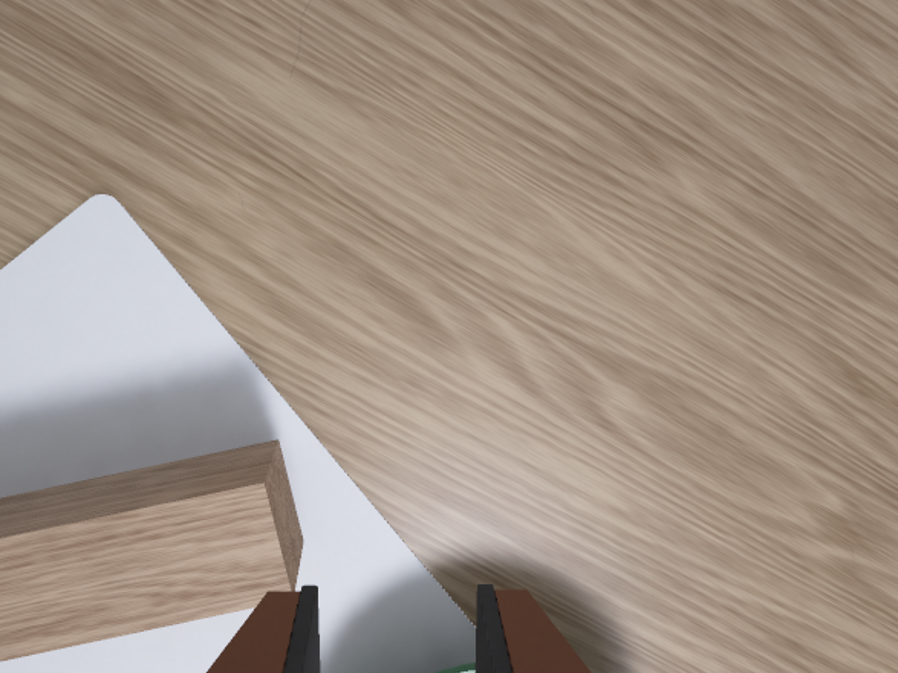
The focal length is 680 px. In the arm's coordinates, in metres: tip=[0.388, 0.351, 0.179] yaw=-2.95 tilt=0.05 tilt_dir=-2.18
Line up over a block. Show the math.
Block: pixel (103, 557)
Spot straight below the gripper: (378, 310)
Gap right in the image ~ -0.117 m
Gap up in the image ~ -0.095 m
Image right, in the arm's axes = (cos(yaw), sin(yaw)) = (cos(-2.95), sin(-2.95)) = (-0.982, -0.190)
Image up, in the arm's axes = (-sin(yaw), cos(yaw)) = (0.190, -0.982)
Move = gap right * image right + gap up * image up = -0.117 * (-0.982, -0.190) + (-0.095) * (0.190, -0.982) = (0.097, 0.116) m
Goal = tip + move = (0.388, 0.351) + (0.097, 0.116) = (0.485, 0.467) m
Length of the move = sqrt(0.097**2 + 0.116**2) = 0.151 m
Lined up before moving (within 0.02 m)? 0.151 >= 0.02, so no
